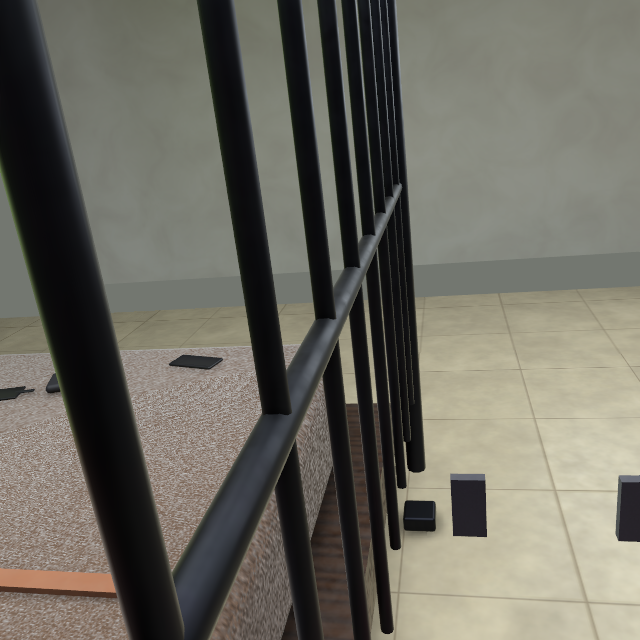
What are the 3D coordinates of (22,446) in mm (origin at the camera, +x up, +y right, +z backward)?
(-317, -745, -1530)

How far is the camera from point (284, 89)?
4.628 meters

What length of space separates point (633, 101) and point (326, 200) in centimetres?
227.9

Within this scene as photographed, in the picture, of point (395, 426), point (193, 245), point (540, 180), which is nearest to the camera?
point (395, 426)

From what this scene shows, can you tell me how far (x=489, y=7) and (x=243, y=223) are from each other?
4.510 metres

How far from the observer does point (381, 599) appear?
968 millimetres

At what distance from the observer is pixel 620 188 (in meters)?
4.430

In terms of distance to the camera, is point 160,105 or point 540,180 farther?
point 160,105

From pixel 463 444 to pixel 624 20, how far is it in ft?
11.059

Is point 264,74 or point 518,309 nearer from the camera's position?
point 518,309

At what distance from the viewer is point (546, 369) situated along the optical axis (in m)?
2.857

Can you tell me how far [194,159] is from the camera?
494.2cm

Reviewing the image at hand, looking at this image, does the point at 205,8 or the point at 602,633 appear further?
the point at 602,633

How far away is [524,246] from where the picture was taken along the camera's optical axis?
4695 mm

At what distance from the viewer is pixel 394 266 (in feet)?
4.556

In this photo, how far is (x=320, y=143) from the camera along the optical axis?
4715 mm

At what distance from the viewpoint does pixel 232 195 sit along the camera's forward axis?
37.9 centimetres

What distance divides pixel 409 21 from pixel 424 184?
1142mm

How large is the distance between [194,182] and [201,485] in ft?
13.408

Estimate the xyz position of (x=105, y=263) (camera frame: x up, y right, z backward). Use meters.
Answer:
(0.500, -1.900, -5.413)

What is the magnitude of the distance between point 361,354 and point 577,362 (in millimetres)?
2371

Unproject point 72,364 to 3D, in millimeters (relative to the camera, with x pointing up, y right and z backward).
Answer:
(-15, -82, -203)

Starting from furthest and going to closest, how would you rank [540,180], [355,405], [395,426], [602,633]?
1. [540,180]
2. [355,405]
3. [602,633]
4. [395,426]
